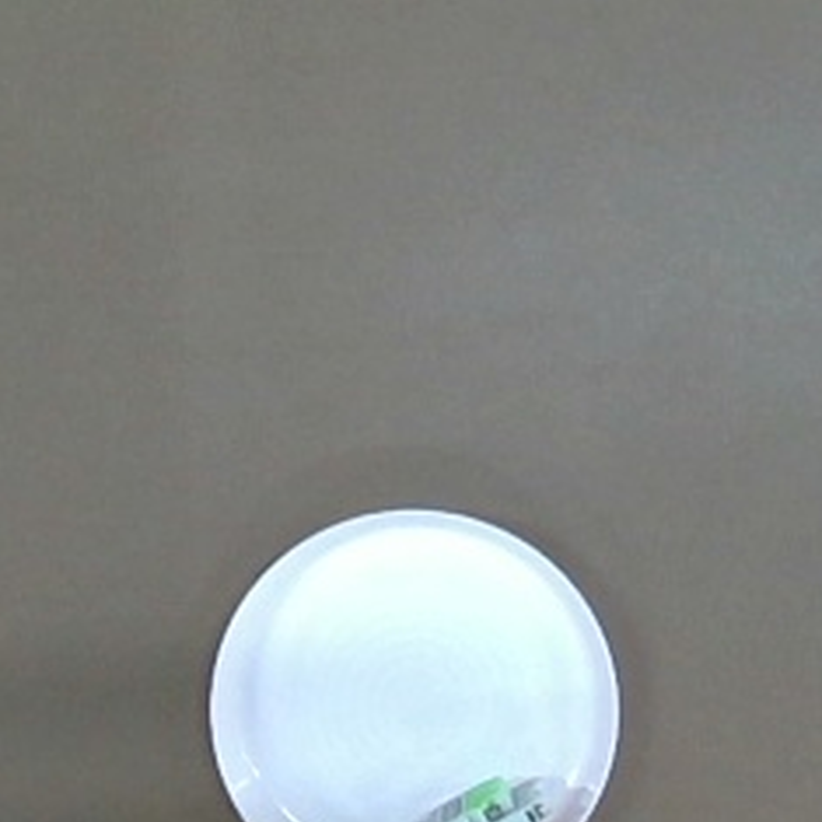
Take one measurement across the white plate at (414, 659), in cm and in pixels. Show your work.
Physical size ≈ 18.4 cm
Edge pixels: (211, 711), (617, 711)
Size in pixels = 617 − 211 = 406 px
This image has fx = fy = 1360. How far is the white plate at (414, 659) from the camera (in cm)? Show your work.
Depth = focal length × physical size / size in pixels = 1360 × 18.4 / 406 = 61.6 cm
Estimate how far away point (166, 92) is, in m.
0.600
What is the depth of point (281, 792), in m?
0.626
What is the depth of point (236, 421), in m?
0.615
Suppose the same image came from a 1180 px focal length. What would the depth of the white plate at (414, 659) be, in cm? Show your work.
Depth = focal length × physical size / size in pixels = 1180 × 18.4 / 406 = 53.5 cm
